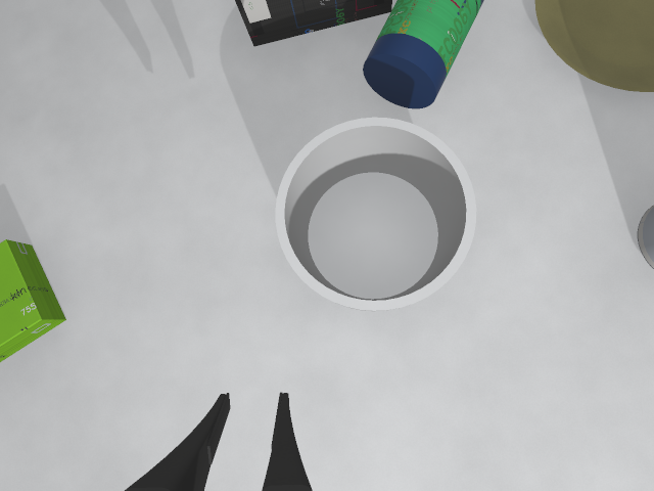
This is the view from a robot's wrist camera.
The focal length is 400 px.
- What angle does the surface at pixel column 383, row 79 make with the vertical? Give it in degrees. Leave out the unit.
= 0
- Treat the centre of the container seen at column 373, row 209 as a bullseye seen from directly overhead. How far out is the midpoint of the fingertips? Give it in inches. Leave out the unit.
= 3.9
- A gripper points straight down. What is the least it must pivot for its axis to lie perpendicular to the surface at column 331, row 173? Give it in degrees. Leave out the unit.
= 84
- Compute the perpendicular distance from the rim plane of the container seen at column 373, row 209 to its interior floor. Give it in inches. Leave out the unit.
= 2.3
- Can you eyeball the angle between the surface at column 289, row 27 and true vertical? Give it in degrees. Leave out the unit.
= 0
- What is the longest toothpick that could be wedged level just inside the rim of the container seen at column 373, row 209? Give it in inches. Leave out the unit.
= 3.6
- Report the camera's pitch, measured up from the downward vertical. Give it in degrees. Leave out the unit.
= 12
